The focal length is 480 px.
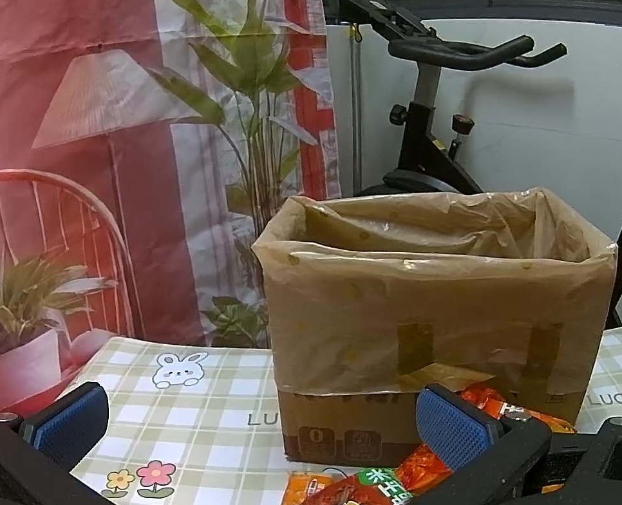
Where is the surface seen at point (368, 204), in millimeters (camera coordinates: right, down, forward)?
(66, -54, 546)

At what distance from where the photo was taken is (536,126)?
3.909 feet

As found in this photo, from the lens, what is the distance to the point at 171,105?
701 mm

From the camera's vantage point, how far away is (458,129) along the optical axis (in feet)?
3.494

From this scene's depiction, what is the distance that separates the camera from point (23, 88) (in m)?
0.519

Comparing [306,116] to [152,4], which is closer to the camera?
[152,4]

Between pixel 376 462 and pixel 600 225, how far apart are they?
104.5 cm

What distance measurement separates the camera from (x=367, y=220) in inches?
21.74

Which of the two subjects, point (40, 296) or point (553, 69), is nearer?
point (40, 296)

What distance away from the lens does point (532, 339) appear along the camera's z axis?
0.361 meters

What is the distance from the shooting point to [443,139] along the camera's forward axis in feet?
4.505

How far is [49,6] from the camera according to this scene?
1.688ft

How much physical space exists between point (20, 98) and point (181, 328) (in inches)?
18.53

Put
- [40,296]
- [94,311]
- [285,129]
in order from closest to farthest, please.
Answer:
[40,296]
[94,311]
[285,129]

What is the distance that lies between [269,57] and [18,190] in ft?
1.623

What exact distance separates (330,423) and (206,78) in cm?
57.1

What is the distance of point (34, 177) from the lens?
56.1 centimetres

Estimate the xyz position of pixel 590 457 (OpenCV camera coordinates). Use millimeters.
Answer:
(56, 38, 76)

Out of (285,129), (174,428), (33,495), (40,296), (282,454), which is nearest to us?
(33,495)

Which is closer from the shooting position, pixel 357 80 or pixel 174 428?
pixel 174 428

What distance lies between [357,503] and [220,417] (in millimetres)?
272

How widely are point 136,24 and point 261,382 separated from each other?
1.768 feet

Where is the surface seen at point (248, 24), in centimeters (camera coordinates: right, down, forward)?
(-10.0, -40.0, 77.3)
